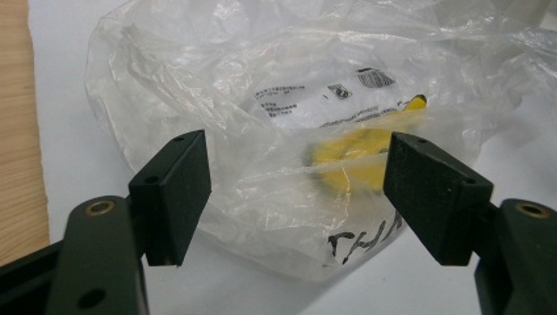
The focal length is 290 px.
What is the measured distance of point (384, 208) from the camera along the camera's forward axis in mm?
187

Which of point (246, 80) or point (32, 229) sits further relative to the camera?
point (246, 80)

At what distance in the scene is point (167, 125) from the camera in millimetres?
180

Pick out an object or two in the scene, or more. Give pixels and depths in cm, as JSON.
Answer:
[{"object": "bag", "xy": [263, 99], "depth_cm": 24.0}]

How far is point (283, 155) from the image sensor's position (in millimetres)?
195

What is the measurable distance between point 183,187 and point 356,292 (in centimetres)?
12.4

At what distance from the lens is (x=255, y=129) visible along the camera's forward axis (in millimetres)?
189

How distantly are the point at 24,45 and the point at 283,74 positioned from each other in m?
0.260

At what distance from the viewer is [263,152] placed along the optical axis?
0.627ft

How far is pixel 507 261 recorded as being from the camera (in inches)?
2.31

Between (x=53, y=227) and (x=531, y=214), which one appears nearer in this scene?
(x=531, y=214)

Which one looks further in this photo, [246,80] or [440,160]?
[246,80]

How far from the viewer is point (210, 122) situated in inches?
7.06

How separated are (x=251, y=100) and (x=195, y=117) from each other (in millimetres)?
68

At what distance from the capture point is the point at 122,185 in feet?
0.600

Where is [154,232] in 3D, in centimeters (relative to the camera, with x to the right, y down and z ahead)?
(-3.3, 2.0, 7.6)

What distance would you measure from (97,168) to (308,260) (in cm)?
14.9

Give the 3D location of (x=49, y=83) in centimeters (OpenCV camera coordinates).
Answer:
(-19.0, -6.2, 23.4)
